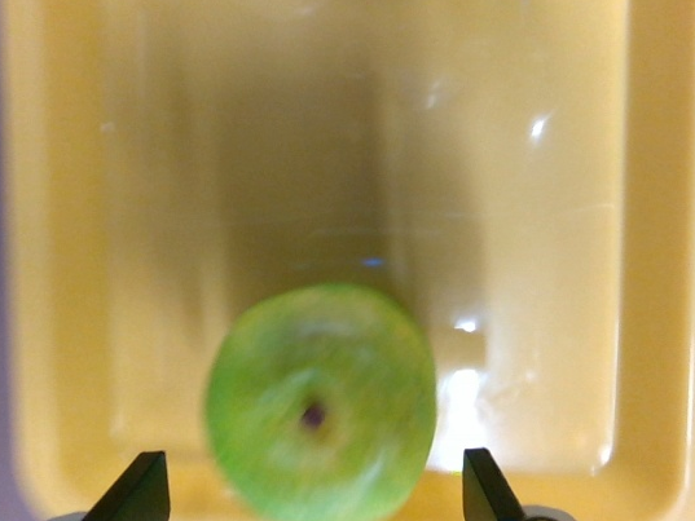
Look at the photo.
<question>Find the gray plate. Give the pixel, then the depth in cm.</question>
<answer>The camera can't see the gray plate from here.</answer>
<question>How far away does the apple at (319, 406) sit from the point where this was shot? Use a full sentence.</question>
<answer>By my estimate, the apple at (319, 406) is 14.1 centimeters from the camera.</answer>
